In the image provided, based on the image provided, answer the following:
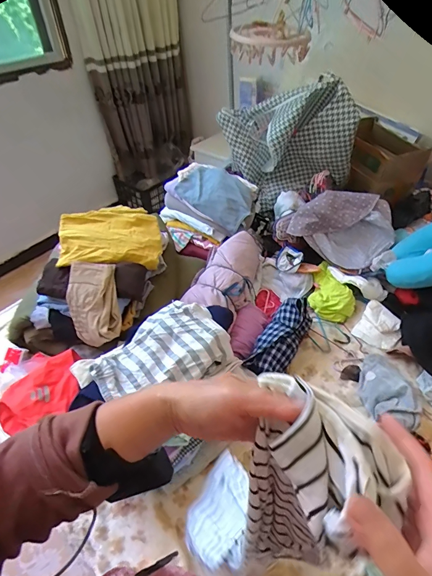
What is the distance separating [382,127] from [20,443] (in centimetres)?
167.2

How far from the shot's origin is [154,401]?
306 millimetres

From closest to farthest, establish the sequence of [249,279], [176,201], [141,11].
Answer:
[249,279] < [176,201] < [141,11]

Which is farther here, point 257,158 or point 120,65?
point 120,65

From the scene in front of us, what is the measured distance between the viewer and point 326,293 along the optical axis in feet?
3.67

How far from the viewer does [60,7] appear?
1524 mm

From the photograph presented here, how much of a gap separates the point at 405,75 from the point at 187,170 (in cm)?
99.9

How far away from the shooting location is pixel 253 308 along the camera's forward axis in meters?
1.06

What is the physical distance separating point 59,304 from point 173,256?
43.9 centimetres

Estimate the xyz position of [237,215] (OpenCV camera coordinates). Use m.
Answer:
(0.078, -0.259, 1.233)

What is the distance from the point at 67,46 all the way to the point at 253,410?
6.452ft

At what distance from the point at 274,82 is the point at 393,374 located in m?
1.61

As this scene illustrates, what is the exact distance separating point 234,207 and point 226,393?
3.383ft

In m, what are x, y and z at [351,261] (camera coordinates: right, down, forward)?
(0.479, -0.095, 1.222)

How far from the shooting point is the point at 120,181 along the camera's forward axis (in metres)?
2.12

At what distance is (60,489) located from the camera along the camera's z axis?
295 mm

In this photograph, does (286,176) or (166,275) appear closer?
(166,275)

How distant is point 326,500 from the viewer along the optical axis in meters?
0.27

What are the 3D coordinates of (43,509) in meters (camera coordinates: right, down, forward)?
(-0.149, 0.191, 0.299)

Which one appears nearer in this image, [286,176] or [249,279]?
[249,279]

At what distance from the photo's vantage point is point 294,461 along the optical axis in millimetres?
271

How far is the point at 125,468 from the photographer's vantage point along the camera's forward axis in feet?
1.08

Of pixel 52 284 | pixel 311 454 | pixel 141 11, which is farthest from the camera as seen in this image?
pixel 141 11
